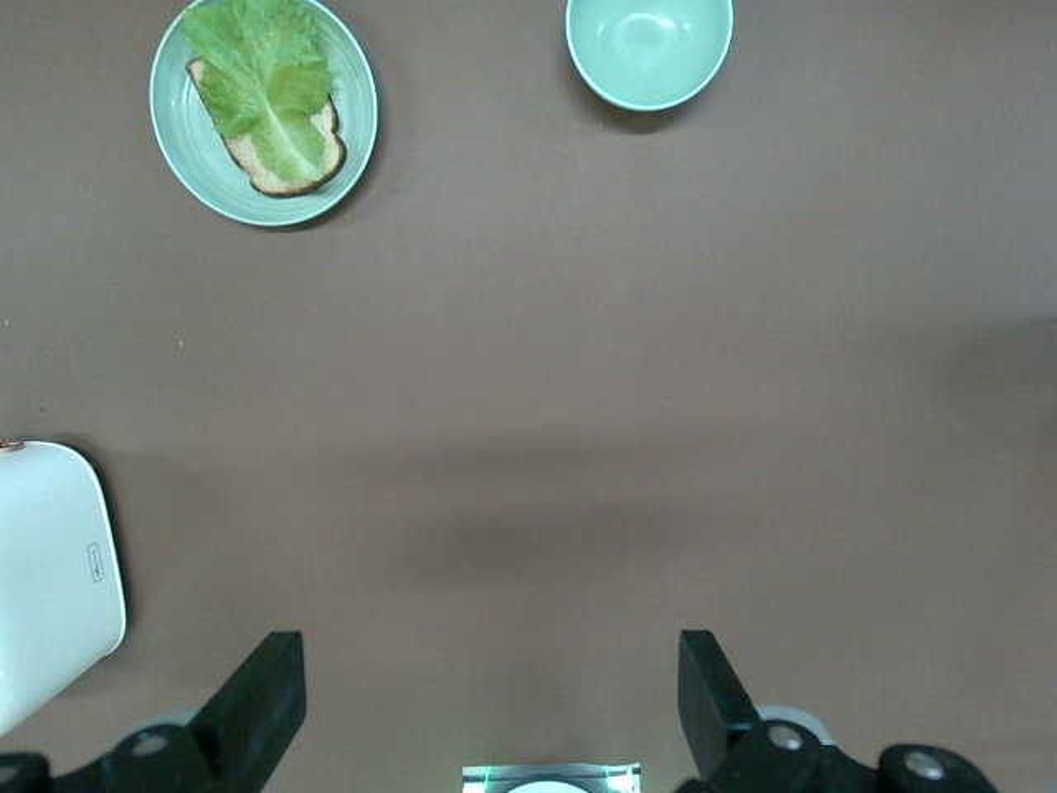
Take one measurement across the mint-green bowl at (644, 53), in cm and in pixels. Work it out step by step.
Physical size ≈ 12.6 cm
Edges: (572, 55), (725, 55)
Apparent size = 725 − 572 = 153 px
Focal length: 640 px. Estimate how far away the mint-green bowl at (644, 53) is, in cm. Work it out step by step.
Depth = focal length × physical size ÷ apparent size = 640 × 12.6 ÷ 153 = 52.7 cm
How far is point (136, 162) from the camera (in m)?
0.58
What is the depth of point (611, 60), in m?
0.55
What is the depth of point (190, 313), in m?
0.61
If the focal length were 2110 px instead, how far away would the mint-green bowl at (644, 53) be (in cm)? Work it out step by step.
Depth = focal length × physical size ÷ apparent size = 2110 × 12.6 ÷ 153 = 173.8 cm
